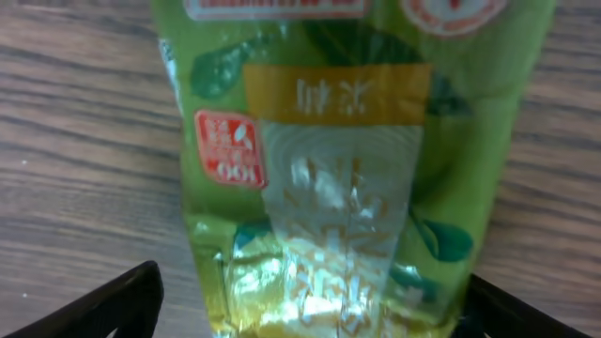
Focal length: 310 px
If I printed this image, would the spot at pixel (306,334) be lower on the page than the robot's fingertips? yes
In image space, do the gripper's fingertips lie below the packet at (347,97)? yes
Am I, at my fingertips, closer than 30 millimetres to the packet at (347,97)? no
